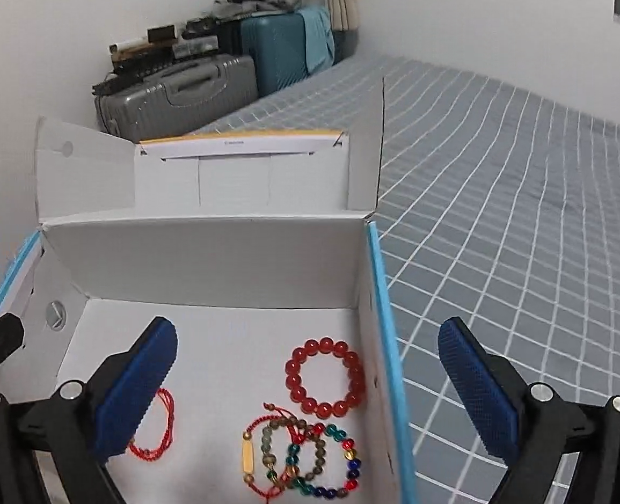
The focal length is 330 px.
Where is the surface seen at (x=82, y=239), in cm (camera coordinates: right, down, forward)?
(-22.8, -0.9, 27.5)

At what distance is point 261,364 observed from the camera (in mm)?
294

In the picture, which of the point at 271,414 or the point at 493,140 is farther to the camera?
the point at 493,140

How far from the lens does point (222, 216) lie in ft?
0.85

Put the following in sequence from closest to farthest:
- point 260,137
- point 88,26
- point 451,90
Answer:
point 260,137, point 88,26, point 451,90

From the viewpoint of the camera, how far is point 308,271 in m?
0.30

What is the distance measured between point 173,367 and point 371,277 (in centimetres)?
20.8

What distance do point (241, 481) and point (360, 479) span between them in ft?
0.31

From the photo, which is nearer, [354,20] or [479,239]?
[479,239]

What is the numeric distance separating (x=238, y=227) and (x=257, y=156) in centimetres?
24.2

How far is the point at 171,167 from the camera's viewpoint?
0.47 meters

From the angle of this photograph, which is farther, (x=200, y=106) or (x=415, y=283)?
(x=200, y=106)

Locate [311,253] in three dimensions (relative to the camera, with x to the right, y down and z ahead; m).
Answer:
(0.001, 0.001, 0.283)

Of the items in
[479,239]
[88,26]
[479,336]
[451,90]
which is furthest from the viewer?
[451,90]

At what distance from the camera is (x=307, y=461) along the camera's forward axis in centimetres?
22.9

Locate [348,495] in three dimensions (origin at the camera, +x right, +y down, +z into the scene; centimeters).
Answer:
(2.9, 19.1, 20.6)

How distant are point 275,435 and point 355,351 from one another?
0.11 metres

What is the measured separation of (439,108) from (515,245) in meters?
0.55

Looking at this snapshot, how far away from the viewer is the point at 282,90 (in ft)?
2.92

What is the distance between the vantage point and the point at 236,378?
28.3 centimetres

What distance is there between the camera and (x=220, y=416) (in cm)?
25.6

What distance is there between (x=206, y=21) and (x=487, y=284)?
3.367 feet

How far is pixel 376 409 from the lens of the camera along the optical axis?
0.658ft
